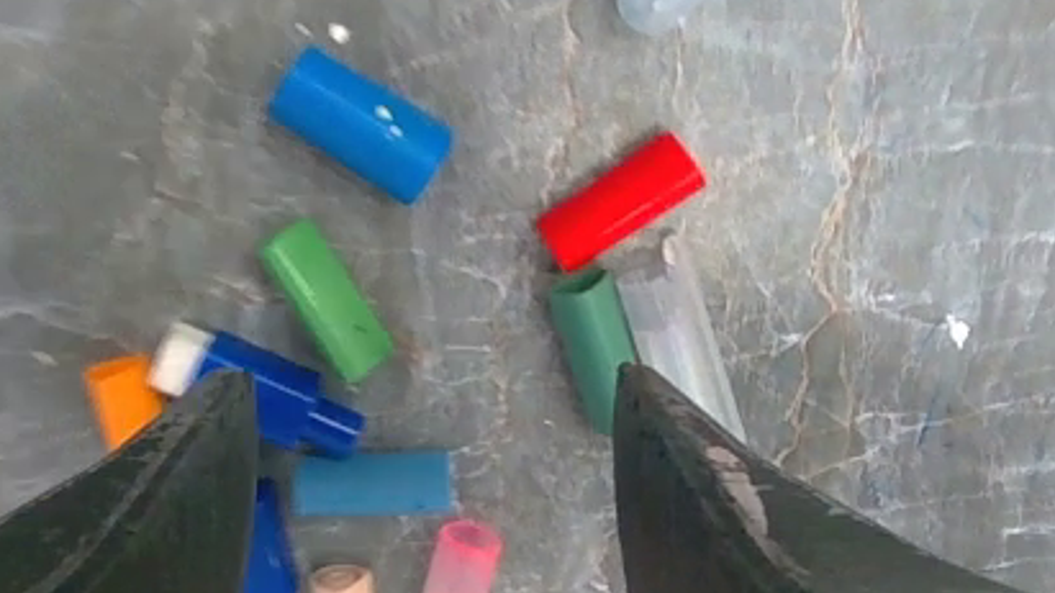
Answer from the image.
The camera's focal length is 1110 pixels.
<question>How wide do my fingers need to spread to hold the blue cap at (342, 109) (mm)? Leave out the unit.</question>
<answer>15</answer>
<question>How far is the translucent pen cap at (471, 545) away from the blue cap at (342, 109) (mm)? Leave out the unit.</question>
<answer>89</answer>
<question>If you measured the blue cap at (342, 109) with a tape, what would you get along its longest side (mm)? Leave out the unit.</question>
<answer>31</answer>
